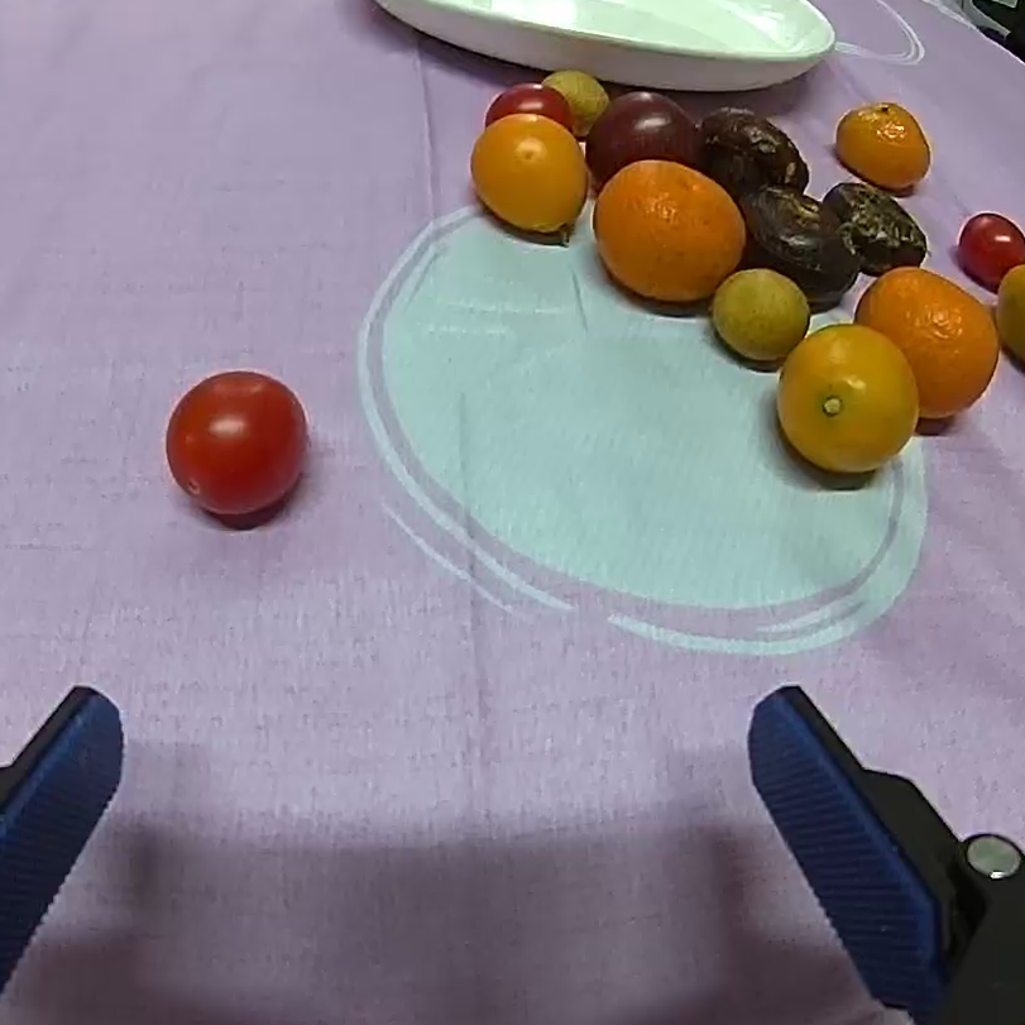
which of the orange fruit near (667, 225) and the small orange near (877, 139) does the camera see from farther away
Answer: The small orange
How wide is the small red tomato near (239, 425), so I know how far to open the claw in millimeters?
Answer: Approximately 29 millimetres
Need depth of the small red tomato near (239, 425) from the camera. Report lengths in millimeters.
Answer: Approximately 150 millimetres
